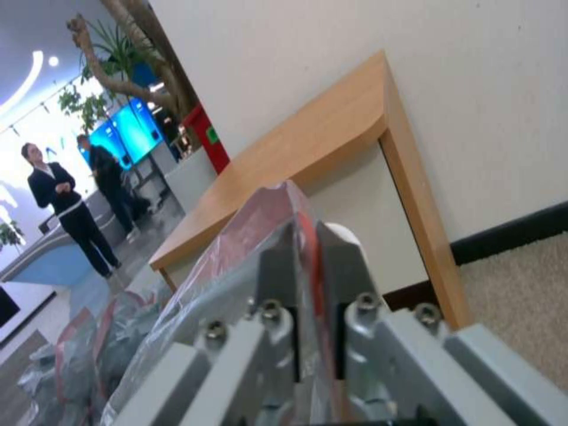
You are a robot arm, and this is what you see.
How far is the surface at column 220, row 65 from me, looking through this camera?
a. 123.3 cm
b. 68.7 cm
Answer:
b. 68.7 cm
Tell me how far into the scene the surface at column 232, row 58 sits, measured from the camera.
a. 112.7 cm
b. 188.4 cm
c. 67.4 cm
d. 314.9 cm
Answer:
c. 67.4 cm
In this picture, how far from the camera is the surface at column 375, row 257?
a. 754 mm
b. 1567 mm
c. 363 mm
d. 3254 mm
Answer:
c. 363 mm
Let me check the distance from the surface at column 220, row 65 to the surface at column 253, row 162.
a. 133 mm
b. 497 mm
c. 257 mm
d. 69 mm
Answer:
c. 257 mm
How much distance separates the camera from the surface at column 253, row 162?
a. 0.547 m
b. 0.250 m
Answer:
a. 0.547 m
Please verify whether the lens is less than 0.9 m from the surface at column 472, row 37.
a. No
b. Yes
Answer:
b. Yes
